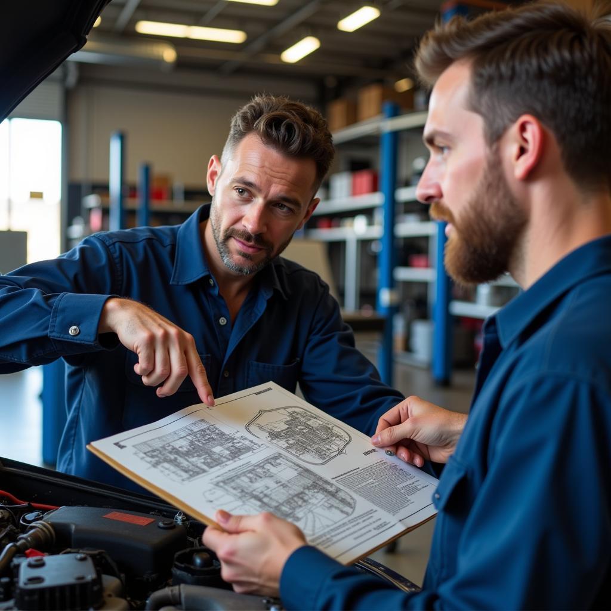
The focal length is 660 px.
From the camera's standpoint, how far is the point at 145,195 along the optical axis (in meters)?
6.71

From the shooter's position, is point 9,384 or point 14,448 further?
point 9,384

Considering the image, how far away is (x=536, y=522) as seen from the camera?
1.96ft

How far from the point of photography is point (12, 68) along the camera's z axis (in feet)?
3.79

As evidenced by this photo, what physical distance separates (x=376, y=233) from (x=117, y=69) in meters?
5.70

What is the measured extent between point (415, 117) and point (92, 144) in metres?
6.79

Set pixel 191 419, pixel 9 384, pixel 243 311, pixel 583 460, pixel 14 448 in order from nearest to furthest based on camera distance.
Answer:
pixel 583 460 → pixel 191 419 → pixel 243 311 → pixel 14 448 → pixel 9 384

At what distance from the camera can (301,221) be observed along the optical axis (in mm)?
1599

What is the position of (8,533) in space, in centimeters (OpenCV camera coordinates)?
(-41, 31, 91)

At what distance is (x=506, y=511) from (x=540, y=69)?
503 mm

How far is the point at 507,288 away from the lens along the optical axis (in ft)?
20.5

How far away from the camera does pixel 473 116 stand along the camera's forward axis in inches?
31.7

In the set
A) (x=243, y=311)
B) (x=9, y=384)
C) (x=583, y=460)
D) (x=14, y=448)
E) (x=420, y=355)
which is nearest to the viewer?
(x=583, y=460)

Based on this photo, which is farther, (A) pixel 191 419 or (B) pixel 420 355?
(B) pixel 420 355

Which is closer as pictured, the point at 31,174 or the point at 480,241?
the point at 480,241

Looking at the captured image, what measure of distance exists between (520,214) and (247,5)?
333 inches

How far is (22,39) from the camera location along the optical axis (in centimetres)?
110

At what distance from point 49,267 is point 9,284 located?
0.34 feet

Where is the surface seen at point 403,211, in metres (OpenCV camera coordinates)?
(1.14, -1.10, 7.72)

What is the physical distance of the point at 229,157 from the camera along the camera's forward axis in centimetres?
154

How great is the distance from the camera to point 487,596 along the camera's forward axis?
62 centimetres

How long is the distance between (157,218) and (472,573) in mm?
8978

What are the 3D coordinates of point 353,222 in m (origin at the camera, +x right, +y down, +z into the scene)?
(0.60, -1.03, 8.22)
